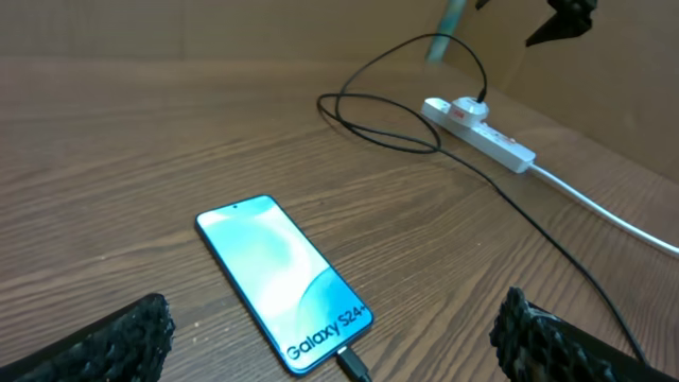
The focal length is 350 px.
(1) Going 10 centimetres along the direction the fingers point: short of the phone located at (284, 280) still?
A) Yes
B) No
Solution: A) Yes
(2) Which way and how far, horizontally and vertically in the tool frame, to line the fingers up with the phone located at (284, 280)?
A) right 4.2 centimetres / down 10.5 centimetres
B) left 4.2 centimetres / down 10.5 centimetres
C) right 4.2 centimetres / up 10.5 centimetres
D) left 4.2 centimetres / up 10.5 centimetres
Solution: B) left 4.2 centimetres / down 10.5 centimetres
